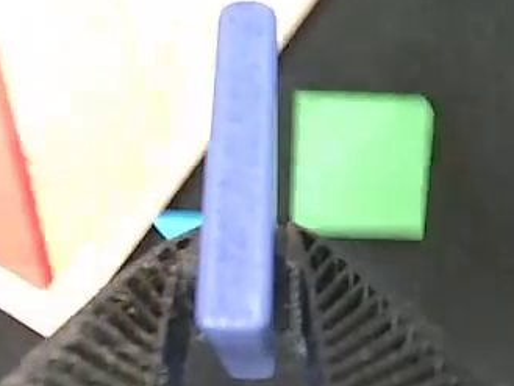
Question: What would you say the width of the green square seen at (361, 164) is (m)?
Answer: About 0.039 m

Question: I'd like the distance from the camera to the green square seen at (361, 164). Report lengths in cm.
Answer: About 19.1 cm

